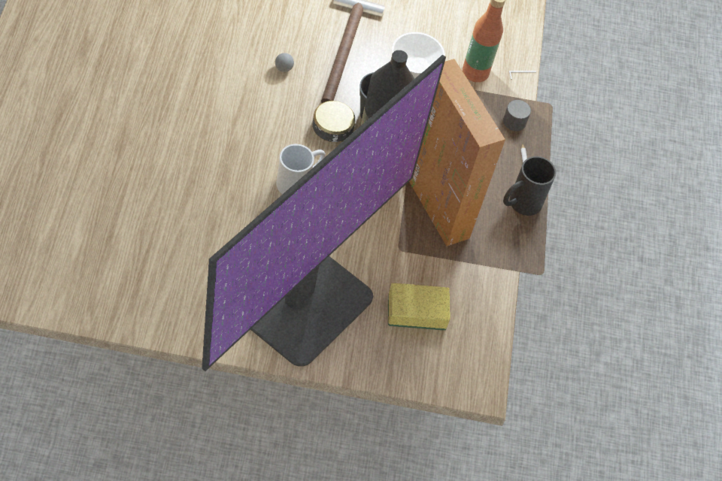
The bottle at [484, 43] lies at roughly 2.7 meters from the camera.
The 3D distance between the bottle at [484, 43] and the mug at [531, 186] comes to 0.3 meters.
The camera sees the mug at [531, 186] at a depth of 2.6 meters.
